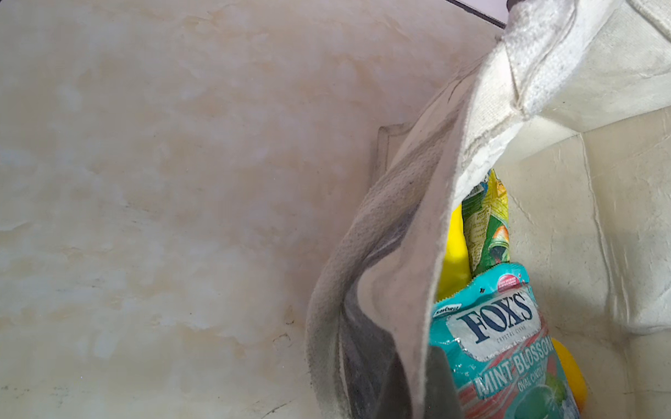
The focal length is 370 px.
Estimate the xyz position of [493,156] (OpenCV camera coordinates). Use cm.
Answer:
(5.3, -1.7, 11.6)

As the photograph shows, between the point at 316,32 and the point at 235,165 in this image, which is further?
the point at 316,32

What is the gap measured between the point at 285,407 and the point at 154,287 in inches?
5.17

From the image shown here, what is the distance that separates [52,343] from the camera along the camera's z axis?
30.1cm

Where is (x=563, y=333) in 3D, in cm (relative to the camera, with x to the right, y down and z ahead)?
(20.0, 10.2, 30.4)

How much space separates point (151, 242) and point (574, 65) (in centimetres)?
31.9

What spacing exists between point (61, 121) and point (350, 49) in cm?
27.9

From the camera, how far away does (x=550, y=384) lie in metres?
0.24

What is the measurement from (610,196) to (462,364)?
7.76 inches

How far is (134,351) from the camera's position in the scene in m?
0.31

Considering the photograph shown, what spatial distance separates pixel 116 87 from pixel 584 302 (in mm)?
447

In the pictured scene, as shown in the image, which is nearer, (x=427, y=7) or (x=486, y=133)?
(x=486, y=133)

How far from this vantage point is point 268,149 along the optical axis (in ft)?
1.24

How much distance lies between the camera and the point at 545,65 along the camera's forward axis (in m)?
0.11

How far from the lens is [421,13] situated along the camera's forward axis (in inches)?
19.55

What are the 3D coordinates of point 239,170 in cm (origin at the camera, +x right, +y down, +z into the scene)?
(-8.3, -3.6, 36.5)

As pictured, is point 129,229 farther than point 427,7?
No

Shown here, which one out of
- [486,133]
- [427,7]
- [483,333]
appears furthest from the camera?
[427,7]

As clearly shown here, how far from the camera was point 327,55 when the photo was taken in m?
0.43

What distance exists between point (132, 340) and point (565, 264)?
0.35 meters

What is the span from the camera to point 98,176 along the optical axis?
0.34 m

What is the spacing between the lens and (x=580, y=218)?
301 mm

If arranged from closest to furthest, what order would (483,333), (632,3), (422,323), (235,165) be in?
(422,323), (632,3), (483,333), (235,165)
